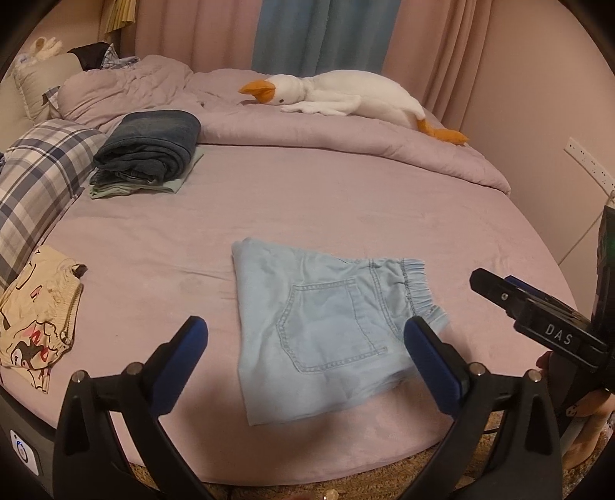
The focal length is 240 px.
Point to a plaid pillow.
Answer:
(39, 173)

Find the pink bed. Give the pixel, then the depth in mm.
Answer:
(346, 204), 463 mm

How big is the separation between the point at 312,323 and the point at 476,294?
0.314m

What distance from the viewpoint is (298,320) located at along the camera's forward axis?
0.273 meters

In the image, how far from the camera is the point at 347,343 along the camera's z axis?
0.254 m

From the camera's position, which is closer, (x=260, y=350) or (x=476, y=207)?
(x=260, y=350)

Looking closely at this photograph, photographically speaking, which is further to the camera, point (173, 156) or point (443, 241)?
point (443, 241)

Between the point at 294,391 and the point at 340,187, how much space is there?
16.25 inches

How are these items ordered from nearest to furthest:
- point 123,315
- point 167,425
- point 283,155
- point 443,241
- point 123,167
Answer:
point 167,425 → point 123,315 → point 123,167 → point 443,241 → point 283,155

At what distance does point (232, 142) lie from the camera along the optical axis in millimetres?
569

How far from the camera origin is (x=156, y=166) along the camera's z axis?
361 mm

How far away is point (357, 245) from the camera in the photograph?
1.264 ft

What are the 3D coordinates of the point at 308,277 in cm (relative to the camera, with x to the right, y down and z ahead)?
(0.0, 3.2, 28.4)

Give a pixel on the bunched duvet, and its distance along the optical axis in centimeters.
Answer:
(346, 135), 61.7 centimeters

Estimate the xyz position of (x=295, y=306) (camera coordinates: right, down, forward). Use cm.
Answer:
(-1.6, 6.5, 27.6)

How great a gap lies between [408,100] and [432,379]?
97.5 centimetres

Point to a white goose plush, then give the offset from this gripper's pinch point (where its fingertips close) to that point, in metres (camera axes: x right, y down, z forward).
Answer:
(338, 96), offset (0.107, -0.582, 0.574)

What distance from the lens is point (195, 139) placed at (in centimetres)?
46.3

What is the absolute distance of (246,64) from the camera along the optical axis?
1033 millimetres

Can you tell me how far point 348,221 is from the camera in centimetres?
42.7

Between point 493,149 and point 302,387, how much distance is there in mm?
1767

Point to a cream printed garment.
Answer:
[35, 319]
